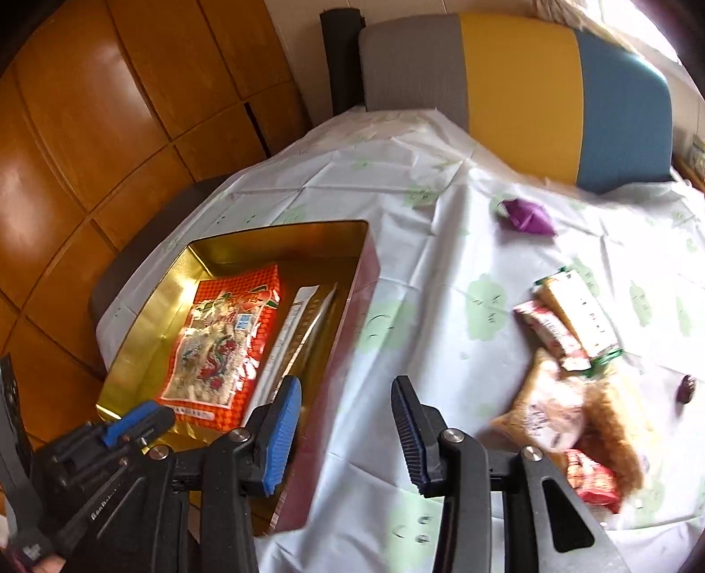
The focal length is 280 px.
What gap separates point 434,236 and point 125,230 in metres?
0.923

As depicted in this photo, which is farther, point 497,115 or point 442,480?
point 497,115

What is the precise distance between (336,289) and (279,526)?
8.40 inches

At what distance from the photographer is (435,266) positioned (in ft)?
0.888

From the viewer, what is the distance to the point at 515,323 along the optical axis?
213 millimetres

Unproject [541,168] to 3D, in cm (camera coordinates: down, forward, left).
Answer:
(-38.4, 66.7, -59.4)

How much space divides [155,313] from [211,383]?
0.552ft

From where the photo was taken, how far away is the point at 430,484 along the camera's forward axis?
58 millimetres

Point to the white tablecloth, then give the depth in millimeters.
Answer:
(441,246), 283 millimeters

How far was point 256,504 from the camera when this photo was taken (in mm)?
156

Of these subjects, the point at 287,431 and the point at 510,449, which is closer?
the point at 287,431

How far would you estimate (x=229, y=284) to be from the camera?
1.077ft

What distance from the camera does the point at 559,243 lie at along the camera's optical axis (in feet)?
0.845

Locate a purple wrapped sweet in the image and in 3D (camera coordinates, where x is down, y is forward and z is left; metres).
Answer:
[528,216], at (-0.084, 0.262, -0.199)

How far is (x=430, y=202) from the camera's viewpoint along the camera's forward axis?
341mm

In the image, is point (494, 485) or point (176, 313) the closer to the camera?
point (494, 485)

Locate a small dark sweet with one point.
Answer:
(686, 388)

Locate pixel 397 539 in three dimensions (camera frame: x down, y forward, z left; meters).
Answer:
(0.164, 0.123, -0.031)

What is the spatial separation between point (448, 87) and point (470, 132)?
0.551 feet

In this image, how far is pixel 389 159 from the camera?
0.469 m
